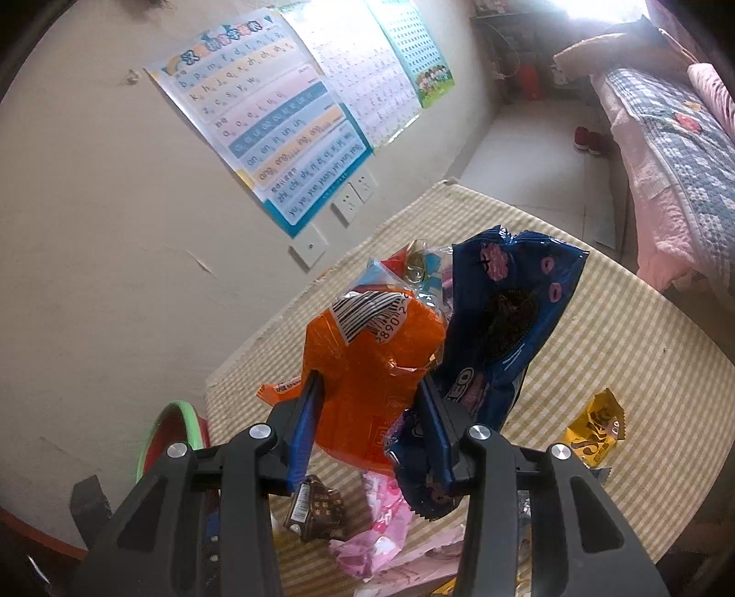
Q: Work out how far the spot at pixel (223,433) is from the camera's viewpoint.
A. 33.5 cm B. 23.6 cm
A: A
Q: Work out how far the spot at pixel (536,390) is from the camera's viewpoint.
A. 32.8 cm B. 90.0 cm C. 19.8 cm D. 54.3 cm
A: C
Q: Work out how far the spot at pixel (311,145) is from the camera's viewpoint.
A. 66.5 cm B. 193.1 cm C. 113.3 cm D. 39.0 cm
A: A
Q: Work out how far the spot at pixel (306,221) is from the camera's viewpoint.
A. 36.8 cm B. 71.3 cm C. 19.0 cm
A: B
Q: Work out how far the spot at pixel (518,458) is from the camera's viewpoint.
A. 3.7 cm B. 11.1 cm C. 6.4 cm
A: C
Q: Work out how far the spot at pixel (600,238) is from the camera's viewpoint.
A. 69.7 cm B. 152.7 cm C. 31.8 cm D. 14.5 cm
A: A
